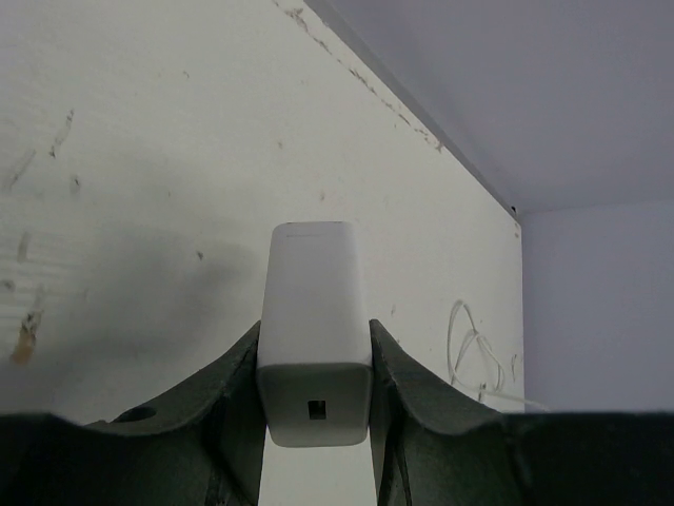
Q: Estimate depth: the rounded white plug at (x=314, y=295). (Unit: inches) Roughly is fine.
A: 5 inches, roughly.
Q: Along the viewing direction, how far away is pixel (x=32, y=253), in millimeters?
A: Somewhere near 125 millimeters.
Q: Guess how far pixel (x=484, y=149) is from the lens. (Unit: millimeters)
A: Looks like 536 millimeters.
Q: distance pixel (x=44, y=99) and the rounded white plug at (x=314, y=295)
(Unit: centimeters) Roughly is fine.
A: Estimated: 11 centimeters.
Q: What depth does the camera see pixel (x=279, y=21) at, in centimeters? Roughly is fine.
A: 23 centimeters or so.
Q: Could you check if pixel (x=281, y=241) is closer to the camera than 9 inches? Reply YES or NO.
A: YES
